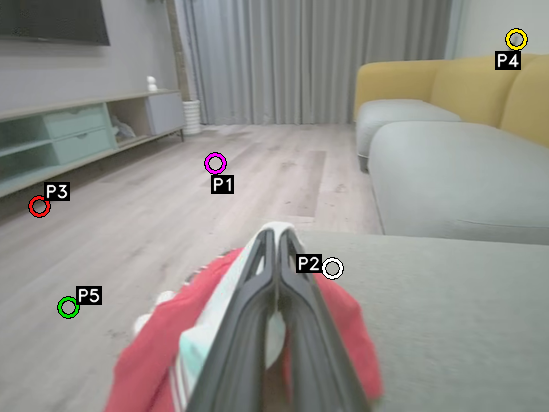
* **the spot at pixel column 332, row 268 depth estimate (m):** 0.36
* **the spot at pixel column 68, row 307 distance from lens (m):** 0.82
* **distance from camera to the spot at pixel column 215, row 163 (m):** 2.15
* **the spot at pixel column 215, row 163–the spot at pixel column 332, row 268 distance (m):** 1.91
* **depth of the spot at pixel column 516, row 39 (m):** 1.74
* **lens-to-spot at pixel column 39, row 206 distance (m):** 1.55
